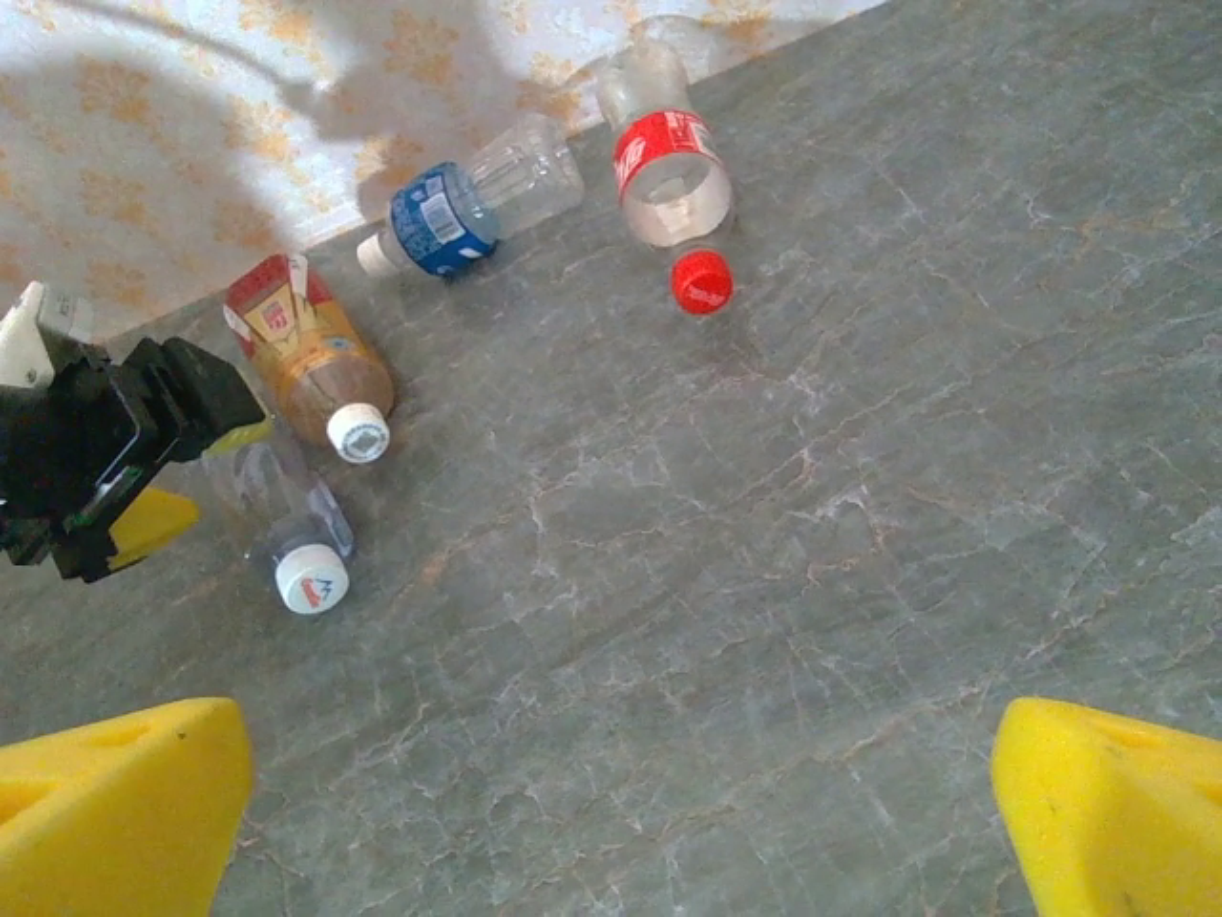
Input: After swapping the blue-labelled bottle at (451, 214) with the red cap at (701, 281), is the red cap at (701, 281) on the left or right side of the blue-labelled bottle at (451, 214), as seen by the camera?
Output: left
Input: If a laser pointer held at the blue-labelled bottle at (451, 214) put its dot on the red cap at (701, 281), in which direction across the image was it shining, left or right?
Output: right
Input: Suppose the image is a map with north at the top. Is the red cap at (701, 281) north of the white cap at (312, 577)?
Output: yes
